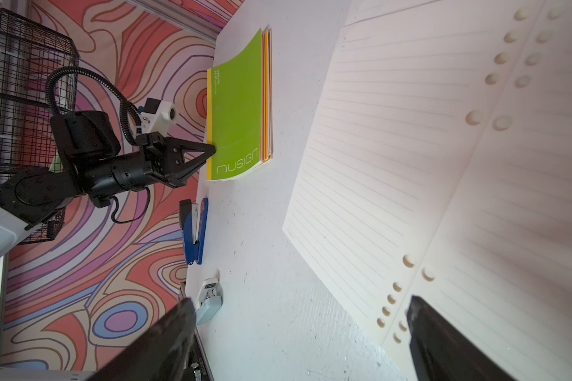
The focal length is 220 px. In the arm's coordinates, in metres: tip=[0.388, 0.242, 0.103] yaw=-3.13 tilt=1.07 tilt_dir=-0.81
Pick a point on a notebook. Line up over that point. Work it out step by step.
Notebook: pixel (240, 80)
Spot straight below the gripper: (406, 286)
Offset right in the picture ≈ -0.276 m
Offset up in the picture ≈ 0.302 m
Picture right, in the arm's axes = (cos(yaw), sin(yaw)) = (cos(-3.13), sin(-3.13)) = (-1.000, -0.012)
Picture up, in the arm's axes = (-sin(yaw), cos(yaw)) = (0.012, -1.000)
Move = offset right · picture right + offset up · picture up = -0.276 · (-1.000, -0.012) + 0.302 · (0.012, -1.000) = (0.280, -0.299) m
Goal = tip + move = (0.388, 0.242) + (0.280, -0.299) = (0.668, -0.057) m
Distance to move = √(0.280² + (-0.299)²) = 0.410 m
Already lined up (within 0.02 m)? 0.410 ≥ 0.02, so no
